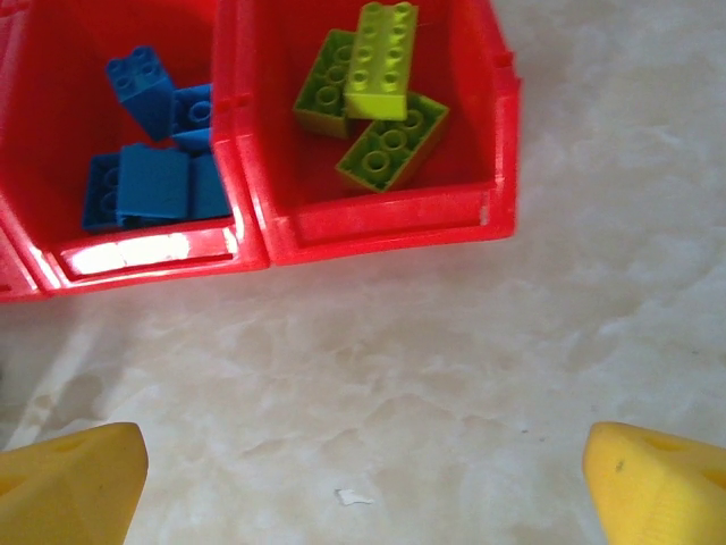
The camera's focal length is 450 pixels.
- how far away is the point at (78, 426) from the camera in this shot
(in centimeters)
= 23.7
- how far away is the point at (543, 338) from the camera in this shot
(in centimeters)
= 22.2
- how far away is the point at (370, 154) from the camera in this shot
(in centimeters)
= 24.0
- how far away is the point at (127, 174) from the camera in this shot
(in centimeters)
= 21.9
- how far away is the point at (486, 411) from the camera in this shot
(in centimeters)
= 21.4
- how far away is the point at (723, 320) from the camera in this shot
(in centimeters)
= 21.4
